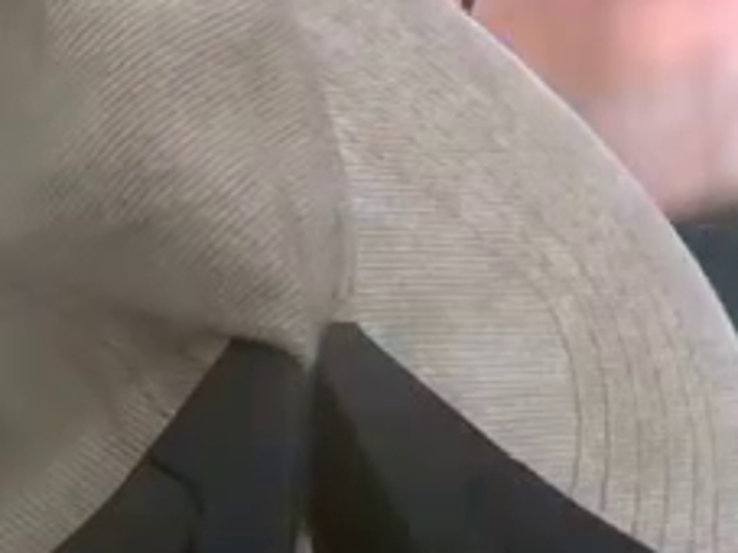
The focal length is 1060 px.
Estimate the camera's range to the surface at [642, 11].
[1] 0.320 m
[2] 1.512 m
[3] 0.696 m
Answer: [1]
What's the distance from my viewpoint to the surface at [658, 196]?
[1] 0.075 m
[2] 0.312 m
[3] 0.153 m
Answer: [2]
What's the camera-distance offset of the surface at [502, 138] beyond the surface at [190, 17]?
[1] 0.048 m
[2] 0.023 m
Answer: [2]
Let me know the depth of the brim @ [495, 252].
[1] 0.059 m
[2] 0.127 m
Answer: [2]
What is the distance between the camera and the surface at [716, 414]?
[1] 0.135 m
[2] 0.251 m
[3] 0.465 m
[4] 0.073 m
Answer: [1]
